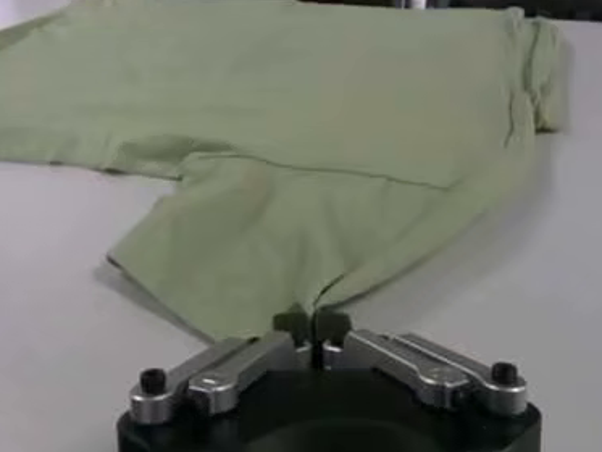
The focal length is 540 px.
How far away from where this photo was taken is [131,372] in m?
0.224

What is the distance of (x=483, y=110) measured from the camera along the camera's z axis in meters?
0.386

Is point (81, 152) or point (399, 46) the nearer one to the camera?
point (81, 152)

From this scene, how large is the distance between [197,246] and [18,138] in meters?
0.202

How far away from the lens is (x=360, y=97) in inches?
16.24

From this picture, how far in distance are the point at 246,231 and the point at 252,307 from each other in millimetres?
51

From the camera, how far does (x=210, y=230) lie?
276mm

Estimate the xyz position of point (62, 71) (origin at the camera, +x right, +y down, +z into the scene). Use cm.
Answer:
(-22.1, -14.2, 48.6)

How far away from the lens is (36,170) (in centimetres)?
35.3

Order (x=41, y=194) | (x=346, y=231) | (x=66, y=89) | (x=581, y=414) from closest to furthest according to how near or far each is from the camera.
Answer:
(x=581, y=414) < (x=346, y=231) < (x=41, y=194) < (x=66, y=89)

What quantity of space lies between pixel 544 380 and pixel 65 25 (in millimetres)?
606

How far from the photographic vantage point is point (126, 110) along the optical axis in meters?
0.412

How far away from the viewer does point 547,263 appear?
0.265 meters

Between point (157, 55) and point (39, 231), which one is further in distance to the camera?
point (157, 55)

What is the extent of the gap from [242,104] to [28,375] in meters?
0.252

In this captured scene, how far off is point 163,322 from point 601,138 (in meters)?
0.302

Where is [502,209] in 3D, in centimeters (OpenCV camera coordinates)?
(11.2, -1.0, 29.8)

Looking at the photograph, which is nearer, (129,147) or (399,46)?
(129,147)

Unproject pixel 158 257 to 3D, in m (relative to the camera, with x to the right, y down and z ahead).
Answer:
(-0.069, 0.015, 0.261)

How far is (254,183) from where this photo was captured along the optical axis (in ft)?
0.999

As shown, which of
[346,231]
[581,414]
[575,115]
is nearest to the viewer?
[581,414]

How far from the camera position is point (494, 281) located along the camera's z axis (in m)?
0.257

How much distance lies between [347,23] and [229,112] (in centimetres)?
22.2
